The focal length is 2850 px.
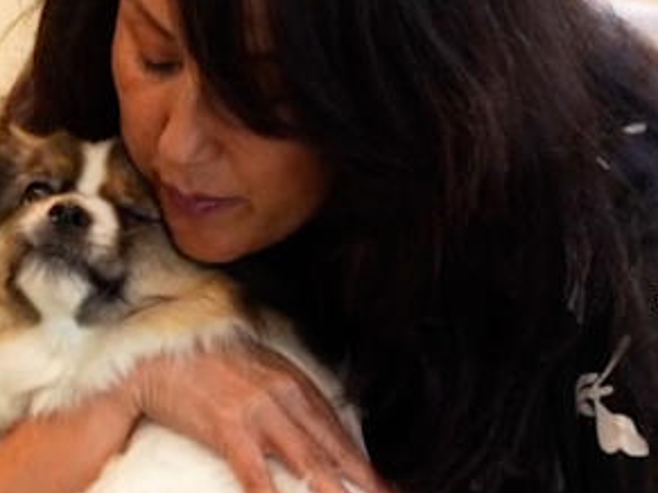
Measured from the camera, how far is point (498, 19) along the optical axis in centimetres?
166

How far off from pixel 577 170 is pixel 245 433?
0.25 metres

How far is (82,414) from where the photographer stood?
1773mm

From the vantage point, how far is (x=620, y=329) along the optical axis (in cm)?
166

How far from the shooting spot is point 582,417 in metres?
1.68

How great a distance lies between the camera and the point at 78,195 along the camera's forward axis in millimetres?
1697

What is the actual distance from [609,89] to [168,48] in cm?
28

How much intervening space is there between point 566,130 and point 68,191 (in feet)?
0.98

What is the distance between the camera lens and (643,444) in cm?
164

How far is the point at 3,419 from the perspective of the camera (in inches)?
72.1

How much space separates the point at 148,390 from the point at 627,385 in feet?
0.98

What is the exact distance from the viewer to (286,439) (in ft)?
5.58

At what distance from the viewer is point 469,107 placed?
163 centimetres

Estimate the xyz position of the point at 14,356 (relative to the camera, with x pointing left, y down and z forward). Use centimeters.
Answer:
(20, 7, 179)

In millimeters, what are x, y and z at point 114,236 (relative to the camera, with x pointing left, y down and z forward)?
(128, -6, 1704)

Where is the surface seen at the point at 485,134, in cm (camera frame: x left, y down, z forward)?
(-9, -6, 163)
